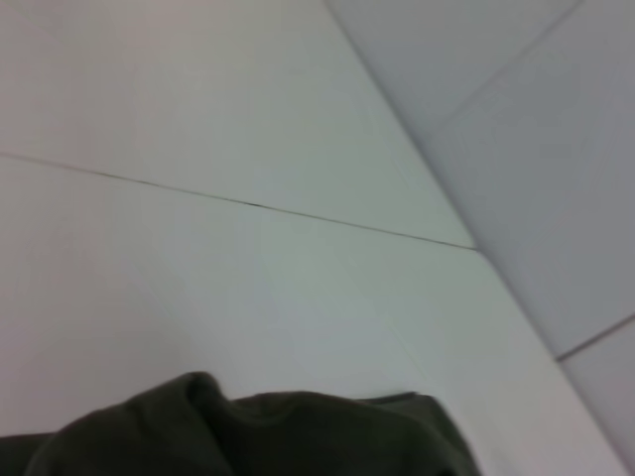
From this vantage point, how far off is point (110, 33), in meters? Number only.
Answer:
0.538
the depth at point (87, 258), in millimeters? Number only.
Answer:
360
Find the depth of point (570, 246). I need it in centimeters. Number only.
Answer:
82.8
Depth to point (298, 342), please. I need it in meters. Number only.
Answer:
0.450
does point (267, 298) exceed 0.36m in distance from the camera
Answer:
yes
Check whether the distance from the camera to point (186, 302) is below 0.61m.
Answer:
yes
